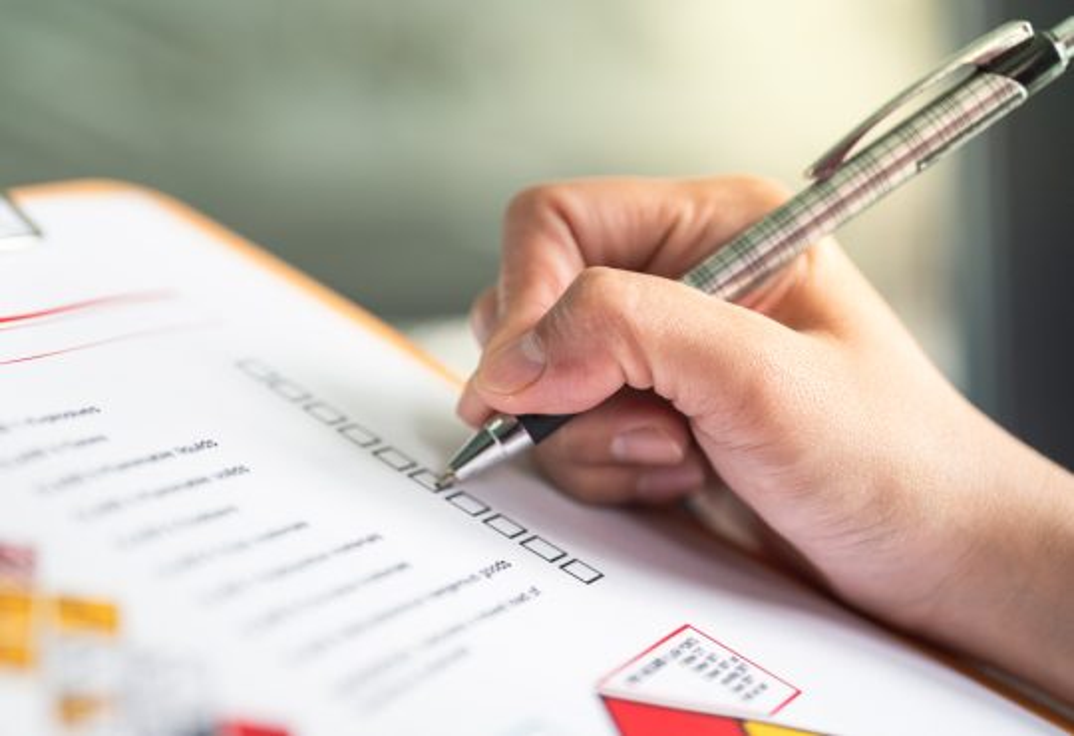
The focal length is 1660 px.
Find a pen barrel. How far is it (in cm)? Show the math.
Location: (858, 184)
Endpoints: (695, 287), (1017, 84)
Apparent span = sqrt((1017 - 695)^2 + (287 - 84)^2) = 381 px
Actual span ≈ 6.2 cm
Depth = focal length * actual span / apparent span = 1660 * 6.2 / 381 = 27.0 cm
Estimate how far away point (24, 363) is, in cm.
24.6
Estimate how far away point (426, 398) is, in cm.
28.6
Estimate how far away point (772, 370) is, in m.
0.250
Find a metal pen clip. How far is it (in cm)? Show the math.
Location: (919, 86)
Endpoints: (806, 172), (1025, 20)
Apparent span = sqrt((1025 - 806)^2 + (172 - 20)^2) = 267 px
Actual span ≈ 4.2 cm
Depth = focal length * actual span / apparent span = 1660 * 4.2 / 267 = 26.1 cm
